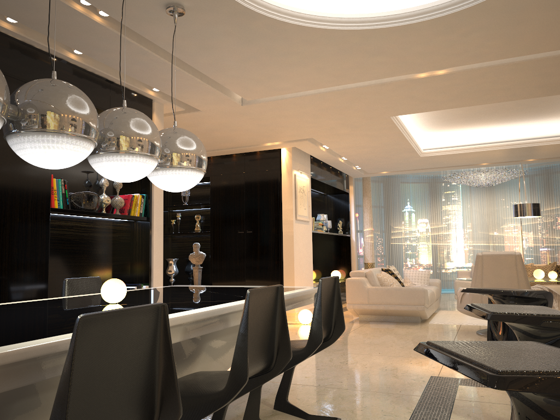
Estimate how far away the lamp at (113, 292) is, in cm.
246.7
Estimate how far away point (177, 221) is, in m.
8.439
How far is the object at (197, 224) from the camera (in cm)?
834.1
